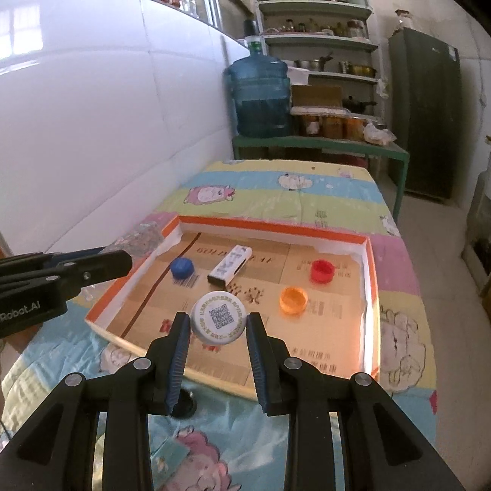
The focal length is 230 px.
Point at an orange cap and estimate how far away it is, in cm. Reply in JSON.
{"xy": [293, 300], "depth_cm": 24.2}
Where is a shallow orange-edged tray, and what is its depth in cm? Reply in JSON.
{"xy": [271, 227], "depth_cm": 32.5}
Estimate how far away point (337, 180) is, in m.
0.499
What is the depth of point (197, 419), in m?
0.165
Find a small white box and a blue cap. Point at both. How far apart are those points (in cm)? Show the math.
Small white box: at (229, 264), depth ≈ 28.8 cm
Blue cap: at (182, 267), depth ≈ 29.3 cm
Gap in the image plane ≈ 5.9 cm
Depth gap = 29.3 − 28.8 = 0.5 cm
Straight-line distance = √(gap in the image plane² + depth gap²) = √(5.9² + 0.5²) = 5.9 cm
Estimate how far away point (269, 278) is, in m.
0.277
